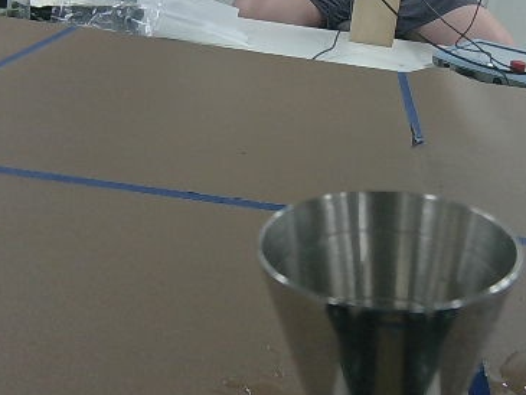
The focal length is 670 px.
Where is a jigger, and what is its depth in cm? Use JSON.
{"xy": [391, 281], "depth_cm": 21.4}
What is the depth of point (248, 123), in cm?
58.1
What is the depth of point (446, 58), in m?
1.273
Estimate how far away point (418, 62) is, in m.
1.314
